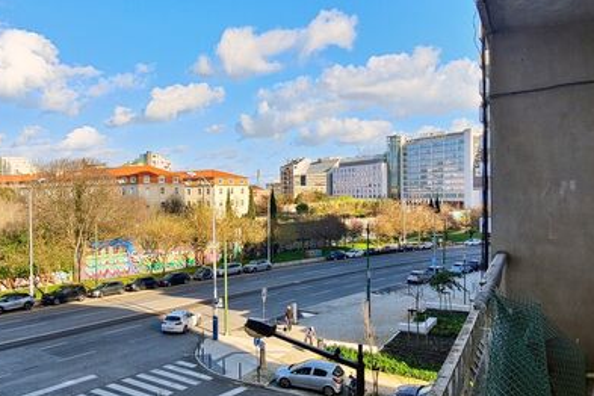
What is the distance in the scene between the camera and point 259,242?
49.7 meters

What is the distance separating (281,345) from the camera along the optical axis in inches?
930

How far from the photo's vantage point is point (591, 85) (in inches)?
273

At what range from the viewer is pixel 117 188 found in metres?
41.7

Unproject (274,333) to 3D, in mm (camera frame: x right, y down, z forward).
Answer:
(-393, 2201, 8655)

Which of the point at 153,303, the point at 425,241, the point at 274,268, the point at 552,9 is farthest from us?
the point at 425,241

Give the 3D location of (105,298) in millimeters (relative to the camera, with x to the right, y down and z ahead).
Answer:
(-12372, 6486, 33702)

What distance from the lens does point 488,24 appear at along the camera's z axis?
7087mm

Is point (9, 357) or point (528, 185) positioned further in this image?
point (9, 357)

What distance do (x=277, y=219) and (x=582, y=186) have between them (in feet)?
168

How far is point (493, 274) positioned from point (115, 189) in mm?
38437

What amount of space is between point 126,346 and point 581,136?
66.2ft

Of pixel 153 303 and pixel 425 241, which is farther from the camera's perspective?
pixel 425 241

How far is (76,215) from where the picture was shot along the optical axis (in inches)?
1454

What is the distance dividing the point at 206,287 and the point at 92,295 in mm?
7698

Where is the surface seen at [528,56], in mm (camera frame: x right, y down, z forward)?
(3012, -1843, 7320)

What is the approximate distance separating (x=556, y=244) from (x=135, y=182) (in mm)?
68836

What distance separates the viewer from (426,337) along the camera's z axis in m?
24.0

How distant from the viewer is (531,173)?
24.0 ft

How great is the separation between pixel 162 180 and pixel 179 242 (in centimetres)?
3154

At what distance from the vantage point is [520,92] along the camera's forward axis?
738cm

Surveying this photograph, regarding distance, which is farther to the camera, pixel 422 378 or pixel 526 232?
pixel 422 378

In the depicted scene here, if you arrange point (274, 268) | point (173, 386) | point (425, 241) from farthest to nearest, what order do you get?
point (425, 241)
point (274, 268)
point (173, 386)
